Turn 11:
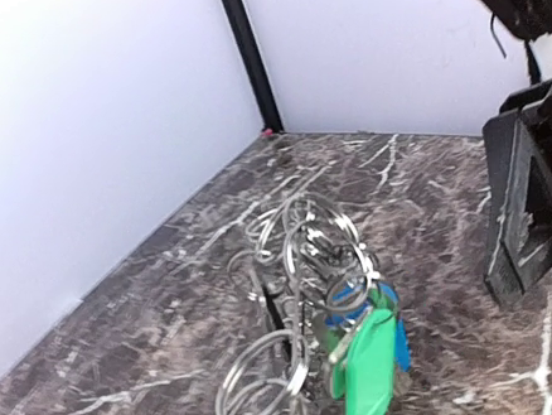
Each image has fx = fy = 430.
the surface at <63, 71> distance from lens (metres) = 0.577
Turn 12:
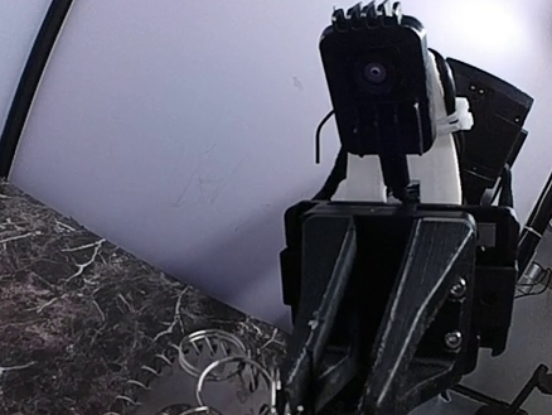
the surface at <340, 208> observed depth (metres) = 0.176
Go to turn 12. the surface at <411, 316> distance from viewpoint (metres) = 0.116
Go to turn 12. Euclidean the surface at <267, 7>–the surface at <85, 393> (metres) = 0.659
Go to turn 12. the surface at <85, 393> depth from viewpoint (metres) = 0.385
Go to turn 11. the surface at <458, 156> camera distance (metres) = 0.611
